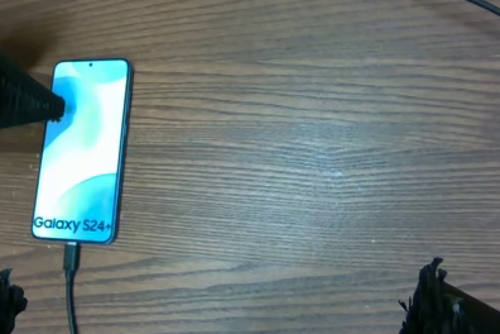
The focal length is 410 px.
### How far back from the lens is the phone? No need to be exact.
approx. 0.34 meters

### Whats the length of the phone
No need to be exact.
approx. 0.16 meters

